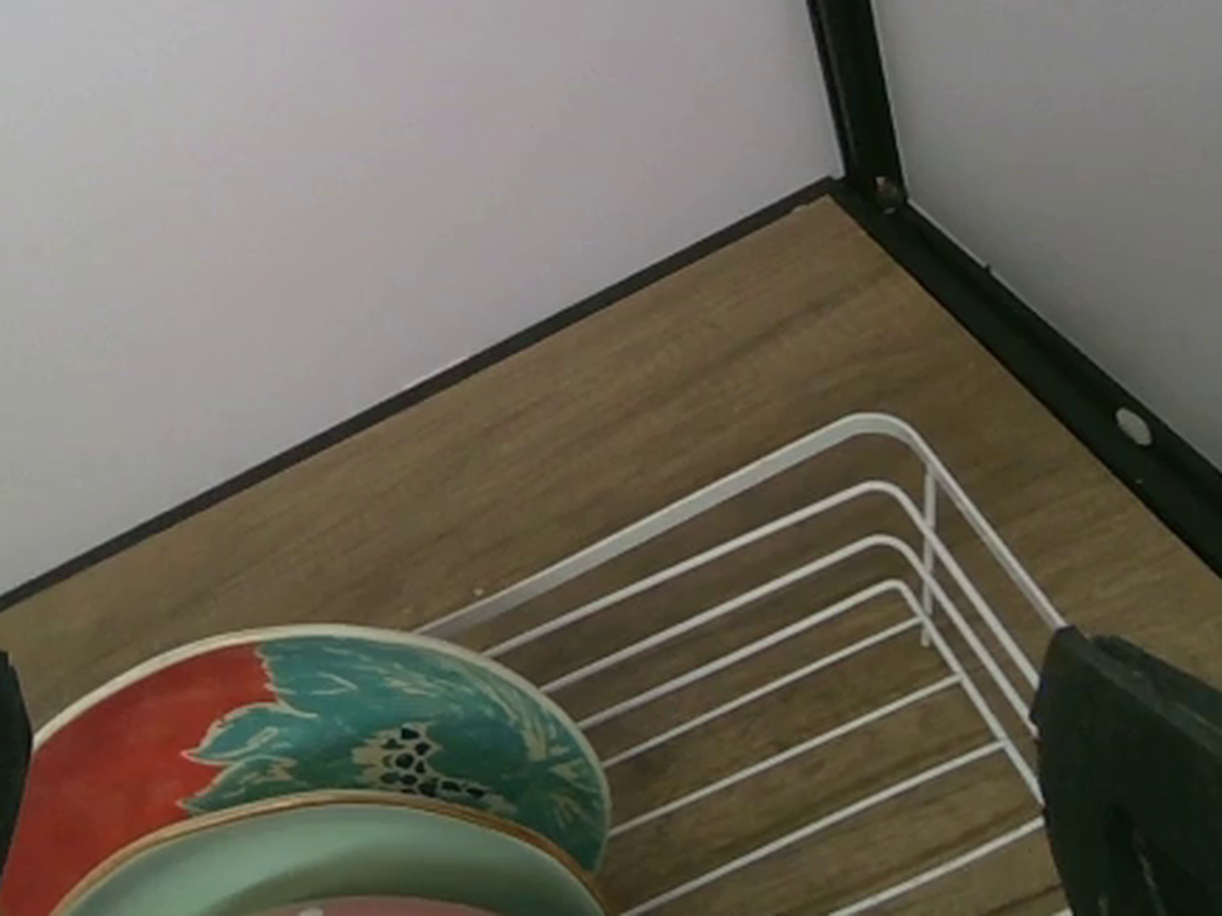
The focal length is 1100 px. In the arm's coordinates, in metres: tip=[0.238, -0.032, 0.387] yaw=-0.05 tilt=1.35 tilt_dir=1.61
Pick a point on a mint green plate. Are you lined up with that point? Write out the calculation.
Mint green plate: pixel (206, 872)
Going straight down, the gripper lands: below the image
Offset right in the image ≈ -0.174 m
Offset up in the image ≈ 0.089 m
Image right, in the arm's axes = (cos(yaw), sin(yaw)) = (cos(-0.05), sin(-0.05)) = (0.999, -0.050)
Image up, in the arm's axes = (-sin(yaw), cos(yaw)) = (0.050, 0.999)
Move = offset right * image right + offset up * image up = -0.174 * (0.999, -0.050) + 0.089 * (0.050, 0.999) = (-0.169, 0.098) m
Target = tip + move = (0.238, -0.032) + (-0.169, 0.098) = (0.069, 0.066) m
Length of the move = sqrt((-0.169)^2 + 0.098^2) = 0.195 m
Lined up (within 0.02 m)? 0.195 >= 0.02, so no
